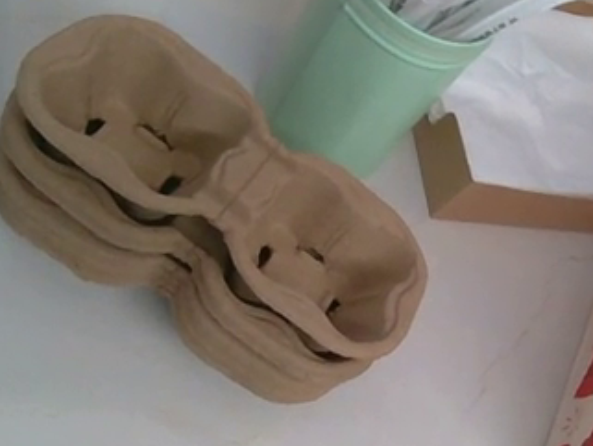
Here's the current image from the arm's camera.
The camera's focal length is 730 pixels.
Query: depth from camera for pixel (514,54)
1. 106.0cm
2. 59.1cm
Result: 2
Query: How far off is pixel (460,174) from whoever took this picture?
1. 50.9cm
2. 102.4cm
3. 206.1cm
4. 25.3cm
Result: 1
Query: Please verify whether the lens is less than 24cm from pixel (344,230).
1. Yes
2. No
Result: 2
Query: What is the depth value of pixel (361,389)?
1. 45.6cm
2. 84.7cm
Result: 1
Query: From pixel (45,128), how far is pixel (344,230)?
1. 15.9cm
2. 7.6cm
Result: 1
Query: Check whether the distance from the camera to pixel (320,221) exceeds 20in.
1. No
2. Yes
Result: 1
